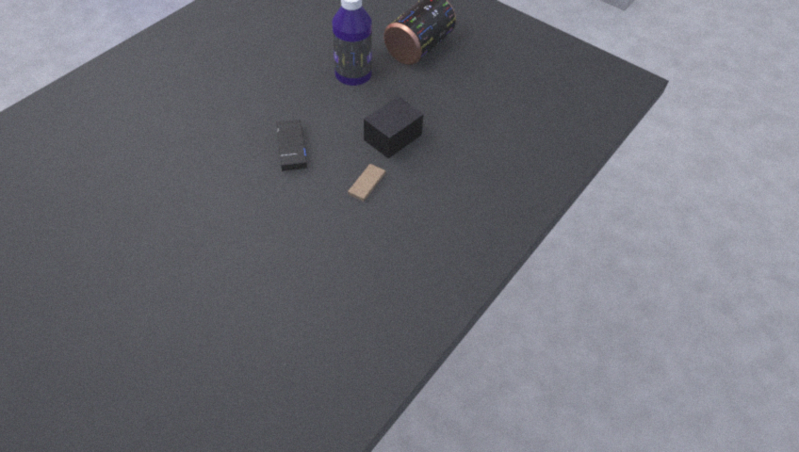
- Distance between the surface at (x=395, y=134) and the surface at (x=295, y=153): 5.7 inches
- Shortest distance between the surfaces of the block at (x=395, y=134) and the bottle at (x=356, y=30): 3.7 inches
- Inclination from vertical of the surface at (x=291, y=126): 90 degrees
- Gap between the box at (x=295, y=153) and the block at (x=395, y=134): 3.5 inches
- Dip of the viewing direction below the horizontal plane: 53 degrees
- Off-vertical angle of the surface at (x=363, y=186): 90 degrees
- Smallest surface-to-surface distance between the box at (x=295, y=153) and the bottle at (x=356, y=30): 4.5 inches
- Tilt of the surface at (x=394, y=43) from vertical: 0 degrees
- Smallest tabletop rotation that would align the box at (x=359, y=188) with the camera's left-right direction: 61 degrees
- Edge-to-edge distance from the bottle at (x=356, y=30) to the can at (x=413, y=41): 1.5 inches
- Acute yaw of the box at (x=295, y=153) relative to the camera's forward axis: 14 degrees
